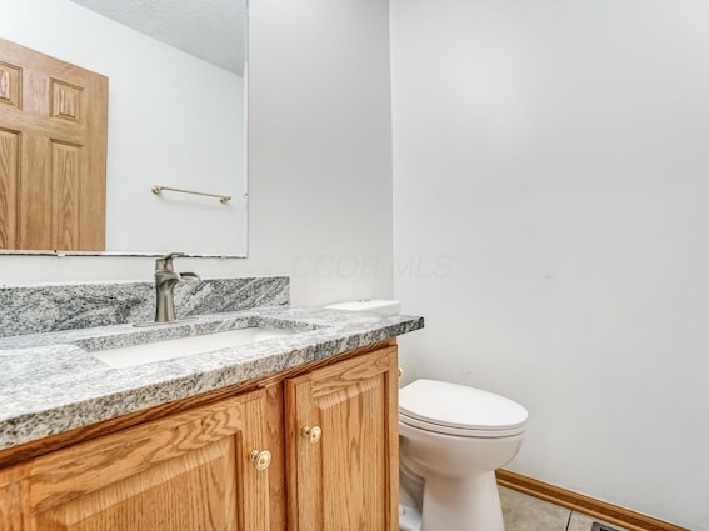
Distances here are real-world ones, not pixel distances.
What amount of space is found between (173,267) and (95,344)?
293mm

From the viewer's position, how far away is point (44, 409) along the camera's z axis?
0.42 m

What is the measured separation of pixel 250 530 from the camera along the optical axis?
2.08 ft

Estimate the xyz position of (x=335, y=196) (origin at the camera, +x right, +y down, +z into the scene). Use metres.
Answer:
(-0.08, -0.29, 1.66)

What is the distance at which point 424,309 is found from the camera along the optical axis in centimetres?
187

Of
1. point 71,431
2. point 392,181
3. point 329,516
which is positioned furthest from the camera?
point 392,181

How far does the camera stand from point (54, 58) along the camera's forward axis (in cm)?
96

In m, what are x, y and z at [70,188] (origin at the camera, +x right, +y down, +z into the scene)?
(-0.70, -0.19, 0.98)

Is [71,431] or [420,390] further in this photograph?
[420,390]

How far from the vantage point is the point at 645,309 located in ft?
4.37

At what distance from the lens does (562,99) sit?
149 cm

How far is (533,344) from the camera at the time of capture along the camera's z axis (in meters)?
1.56

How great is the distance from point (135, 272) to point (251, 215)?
1.33ft

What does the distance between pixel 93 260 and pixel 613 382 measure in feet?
5.68

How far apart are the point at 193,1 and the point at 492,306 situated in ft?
5.09

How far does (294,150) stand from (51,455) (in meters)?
1.23

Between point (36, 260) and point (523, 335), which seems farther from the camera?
point (523, 335)

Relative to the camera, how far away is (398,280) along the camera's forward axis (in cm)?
196

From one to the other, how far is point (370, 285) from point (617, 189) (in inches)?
42.1

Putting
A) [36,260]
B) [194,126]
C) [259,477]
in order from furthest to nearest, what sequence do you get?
[194,126] → [36,260] → [259,477]

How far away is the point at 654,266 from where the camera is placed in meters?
1.31

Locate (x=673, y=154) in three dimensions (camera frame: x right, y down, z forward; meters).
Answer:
(1.10, -0.38, 1.28)

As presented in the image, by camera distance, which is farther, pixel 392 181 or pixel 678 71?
pixel 392 181
